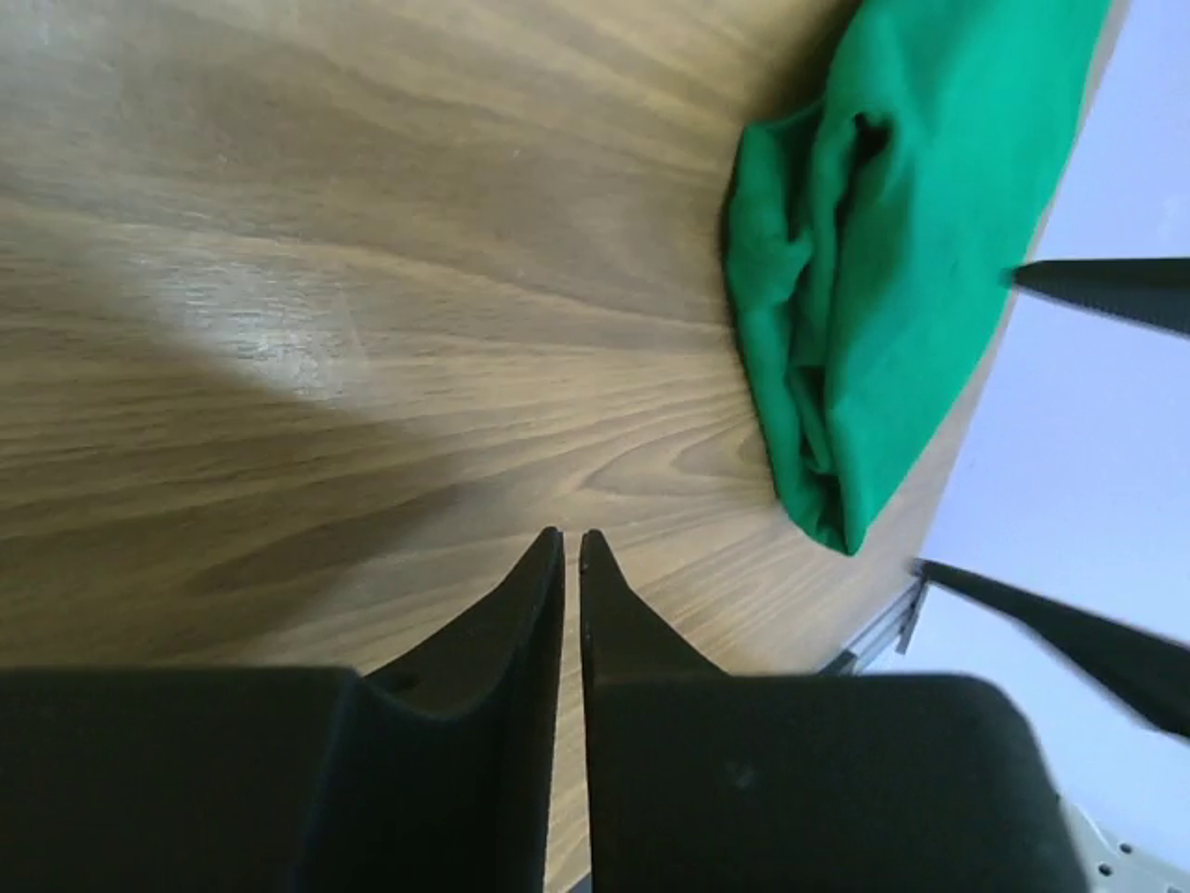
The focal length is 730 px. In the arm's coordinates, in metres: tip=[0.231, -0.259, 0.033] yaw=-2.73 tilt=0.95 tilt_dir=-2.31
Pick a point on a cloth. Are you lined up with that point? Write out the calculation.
Cloth: at (885, 205)
Where the gripper would land if lowered straight down: (492, 497)
Gap right in the image ≈ 0.118 m
Gap up in the image ≈ 0.047 m
Image right, in the arm's axes = (cos(yaw), sin(yaw)) = (cos(-2.73), sin(-2.73)) = (-0.916, -0.400)
Image up, in the arm's axes = (-sin(yaw), cos(yaw)) = (0.400, -0.916)
Move = gap right · image right + gap up · image up = 0.118 · (-0.916, -0.400) + 0.047 · (0.400, -0.916) = (-0.089, -0.090) m
Goal = tip + move = (0.231, -0.259) + (-0.089, -0.090) = (0.142, -0.349) m
Distance to move = √((-0.089)² + (-0.090)²) = 0.127 m
Lined up (within 0.02 m)? 0.127 ≥ 0.02, so no
